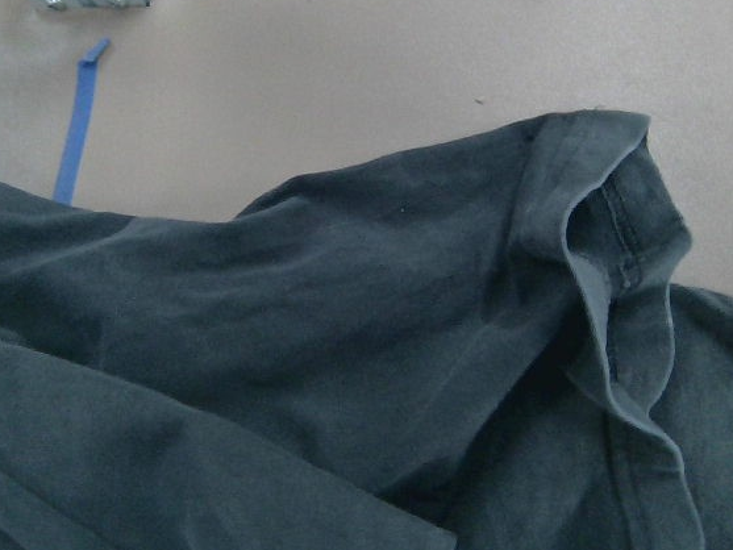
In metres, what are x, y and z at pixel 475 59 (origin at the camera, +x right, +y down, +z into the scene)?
(0.047, -0.093, 0.263)

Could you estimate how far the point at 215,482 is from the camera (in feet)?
0.598

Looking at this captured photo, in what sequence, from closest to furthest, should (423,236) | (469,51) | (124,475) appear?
(124,475), (423,236), (469,51)

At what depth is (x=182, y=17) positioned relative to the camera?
0.290 m

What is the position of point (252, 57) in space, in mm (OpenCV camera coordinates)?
(-53, -101, 279)

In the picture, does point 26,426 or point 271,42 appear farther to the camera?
point 271,42

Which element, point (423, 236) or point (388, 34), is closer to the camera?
point (423, 236)

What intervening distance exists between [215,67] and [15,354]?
15.6cm

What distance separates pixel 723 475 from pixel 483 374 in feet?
0.271

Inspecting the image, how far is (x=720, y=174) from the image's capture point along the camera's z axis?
0.235 meters

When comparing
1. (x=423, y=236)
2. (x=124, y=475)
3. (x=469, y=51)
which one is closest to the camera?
(x=124, y=475)

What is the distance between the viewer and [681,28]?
0.252m

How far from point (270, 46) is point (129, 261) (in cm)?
12.1

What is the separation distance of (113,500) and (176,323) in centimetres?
6.4

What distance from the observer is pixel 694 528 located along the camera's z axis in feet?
0.632

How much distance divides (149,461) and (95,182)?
147mm

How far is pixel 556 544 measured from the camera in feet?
0.643

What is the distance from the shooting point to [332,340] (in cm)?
22.3

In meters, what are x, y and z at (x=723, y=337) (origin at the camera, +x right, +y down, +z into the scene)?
(0.121, 0.021, 0.211)

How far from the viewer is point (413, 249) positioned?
0.768 ft

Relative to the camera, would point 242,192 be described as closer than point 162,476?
No

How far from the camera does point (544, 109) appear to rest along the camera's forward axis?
0.832ft

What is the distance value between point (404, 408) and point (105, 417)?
0.323 ft
